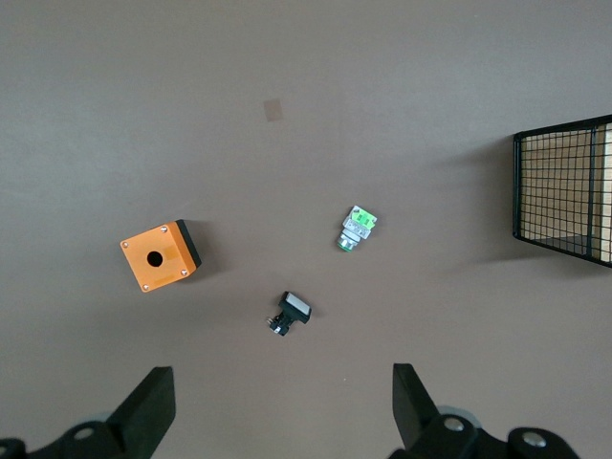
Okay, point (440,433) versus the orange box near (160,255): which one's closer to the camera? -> point (440,433)
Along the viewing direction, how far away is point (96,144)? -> 53.2 cm
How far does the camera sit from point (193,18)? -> 50.4 cm
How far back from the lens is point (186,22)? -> 50.5 cm
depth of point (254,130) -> 53.1 cm
